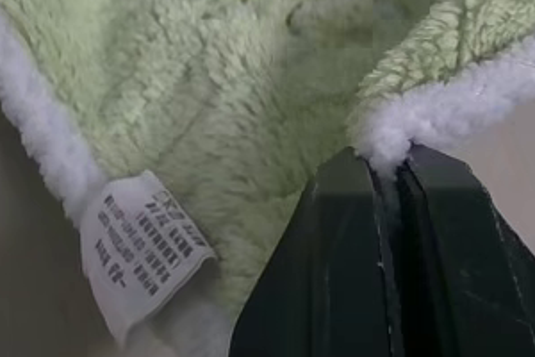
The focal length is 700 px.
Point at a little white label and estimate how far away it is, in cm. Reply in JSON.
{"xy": [143, 245], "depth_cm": 10.8}
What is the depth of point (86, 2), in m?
0.136
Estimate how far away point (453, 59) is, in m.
0.096
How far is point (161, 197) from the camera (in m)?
0.112
